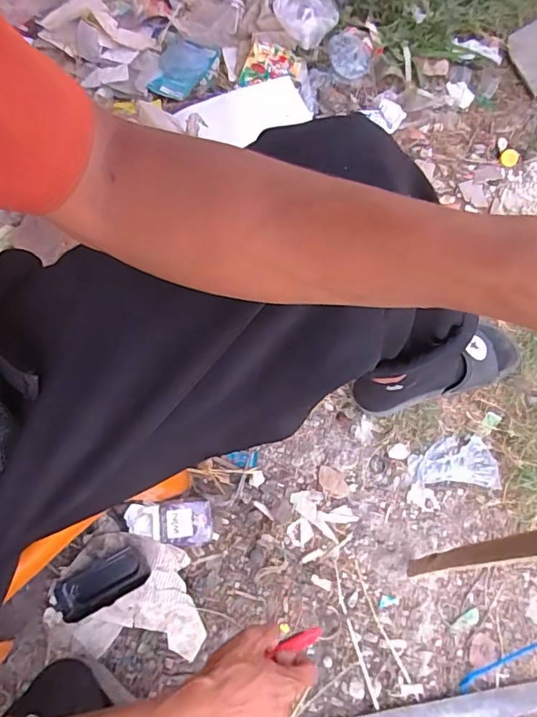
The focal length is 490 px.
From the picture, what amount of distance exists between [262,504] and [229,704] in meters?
0.27

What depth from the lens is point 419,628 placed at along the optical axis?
610 millimetres

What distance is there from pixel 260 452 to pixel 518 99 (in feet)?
2.76

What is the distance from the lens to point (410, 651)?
23.74 inches

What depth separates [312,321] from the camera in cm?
28.3

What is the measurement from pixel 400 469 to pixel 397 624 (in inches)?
7.39

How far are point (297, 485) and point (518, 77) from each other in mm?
909

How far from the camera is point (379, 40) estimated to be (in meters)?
1.03

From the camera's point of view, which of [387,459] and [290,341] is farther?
[387,459]

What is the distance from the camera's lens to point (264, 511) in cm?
67.7

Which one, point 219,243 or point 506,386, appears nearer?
point 219,243

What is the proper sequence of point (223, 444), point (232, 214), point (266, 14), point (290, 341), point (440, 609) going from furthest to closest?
point (266, 14) > point (440, 609) > point (223, 444) > point (290, 341) > point (232, 214)

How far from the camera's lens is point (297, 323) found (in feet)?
0.93

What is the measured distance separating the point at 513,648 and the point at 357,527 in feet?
0.75

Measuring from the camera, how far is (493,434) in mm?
683

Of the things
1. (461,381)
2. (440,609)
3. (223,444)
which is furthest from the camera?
(461,381)

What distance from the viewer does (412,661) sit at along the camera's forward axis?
0.60m

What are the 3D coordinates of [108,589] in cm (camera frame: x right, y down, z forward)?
(-19.8, 28.7, 63.2)

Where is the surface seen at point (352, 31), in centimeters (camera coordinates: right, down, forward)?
(18.2, -70.1, 102.7)

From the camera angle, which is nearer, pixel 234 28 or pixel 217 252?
pixel 217 252

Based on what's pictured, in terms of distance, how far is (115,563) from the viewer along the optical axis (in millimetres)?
643

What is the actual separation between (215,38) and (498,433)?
984 millimetres

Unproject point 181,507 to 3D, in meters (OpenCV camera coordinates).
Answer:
(-0.114, 0.198, 0.667)
